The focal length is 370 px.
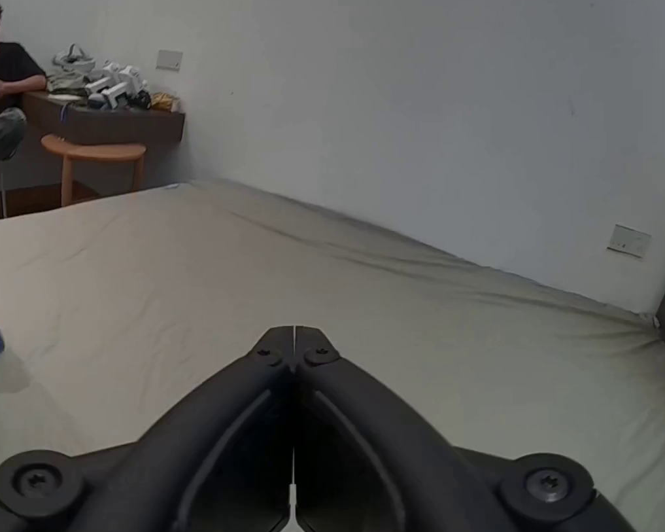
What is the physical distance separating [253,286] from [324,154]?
756 millimetres

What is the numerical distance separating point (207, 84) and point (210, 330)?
130.1cm

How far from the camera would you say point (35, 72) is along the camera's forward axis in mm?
1289

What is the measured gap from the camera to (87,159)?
108.8 cm

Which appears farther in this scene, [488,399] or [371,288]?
[371,288]

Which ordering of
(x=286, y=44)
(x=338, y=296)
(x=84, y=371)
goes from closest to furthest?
(x=84, y=371)
(x=338, y=296)
(x=286, y=44)

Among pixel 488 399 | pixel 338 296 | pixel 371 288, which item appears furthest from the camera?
pixel 371 288

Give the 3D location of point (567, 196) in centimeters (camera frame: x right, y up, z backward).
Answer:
(85.9, 20.1, -116.9)

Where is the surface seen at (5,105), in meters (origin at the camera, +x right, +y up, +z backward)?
(-1.556, 0.660, -1.170)

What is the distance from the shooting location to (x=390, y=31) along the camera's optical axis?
1173mm

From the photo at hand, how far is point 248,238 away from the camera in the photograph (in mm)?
1113

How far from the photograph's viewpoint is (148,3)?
4.792 feet

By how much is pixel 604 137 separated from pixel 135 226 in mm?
1589

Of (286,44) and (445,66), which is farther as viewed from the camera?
(286,44)

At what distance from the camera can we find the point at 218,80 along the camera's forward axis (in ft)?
4.851

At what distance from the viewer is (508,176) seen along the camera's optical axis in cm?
122.3

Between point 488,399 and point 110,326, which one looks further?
point 488,399

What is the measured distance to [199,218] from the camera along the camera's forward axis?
1151 mm

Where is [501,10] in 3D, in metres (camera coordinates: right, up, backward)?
(0.636, 0.856, -1.015)

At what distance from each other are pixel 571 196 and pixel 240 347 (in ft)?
3.947

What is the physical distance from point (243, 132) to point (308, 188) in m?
0.394

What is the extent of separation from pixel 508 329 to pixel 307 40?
1.267m

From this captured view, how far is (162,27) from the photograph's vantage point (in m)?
1.483
